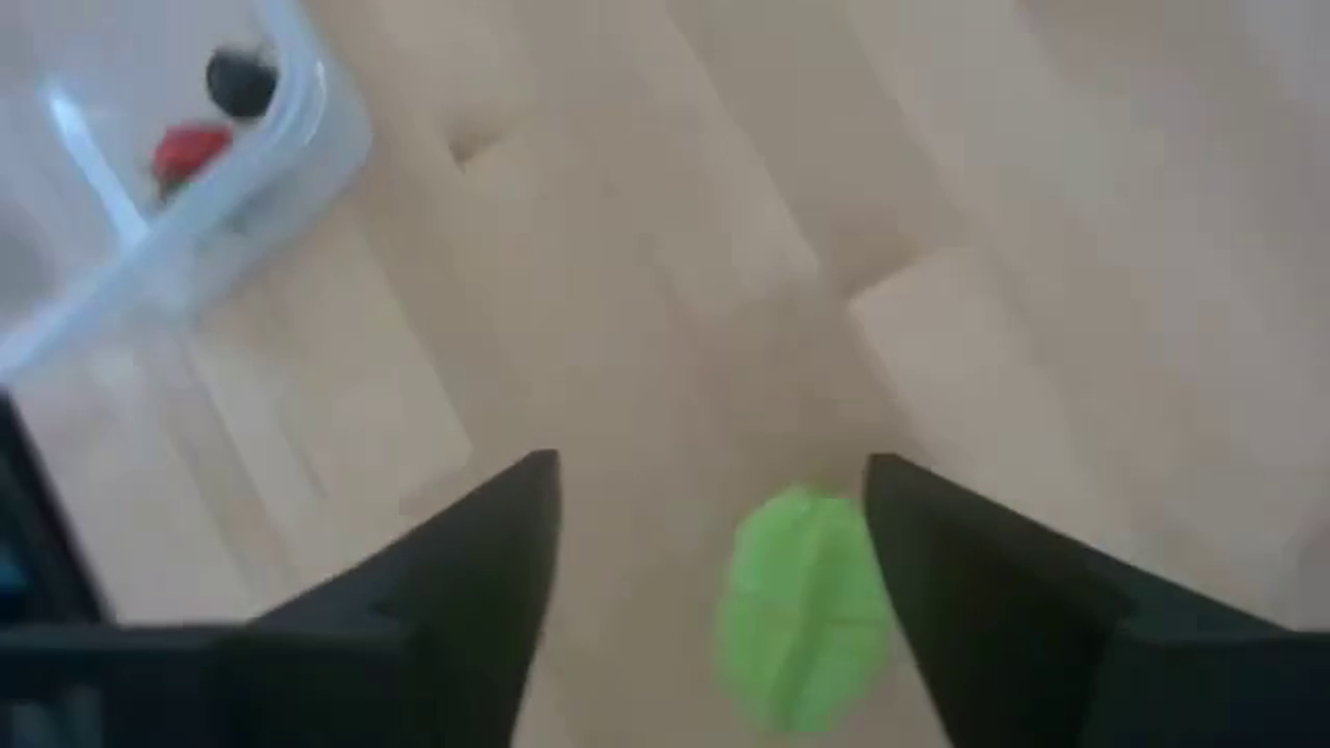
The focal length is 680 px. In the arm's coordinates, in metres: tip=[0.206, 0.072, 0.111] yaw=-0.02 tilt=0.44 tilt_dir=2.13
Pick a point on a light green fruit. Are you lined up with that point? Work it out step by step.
Light green fruit: at (805, 611)
Spot straight below the gripper: (783, 428)
Offset right in the picture ≈ 0.009 m
Offset up in the picture ≈ -0.049 m
Picture right, in the arm's axes = (cos(yaw), sin(yaw)) = (cos(-0.02), sin(-0.02)) = (1.000, -0.020)
Picture up, in the arm's axes = (-sin(yaw), cos(yaw)) = (0.020, 1.000)
Move = offset right × picture right + offset up × picture up = 0.009 × (1.000, -0.020) + (-0.049) × (0.020, 1.000) = (0.008, -0.049) m
Goal = tip + move = (0.206, 0.072) + (0.008, -0.049) = (0.214, 0.023) m
Distance to move = √(0.008² + (-0.049)²) = 0.050 m
Lined up (within 0.02 m)? 0.050 ≥ 0.02, so no
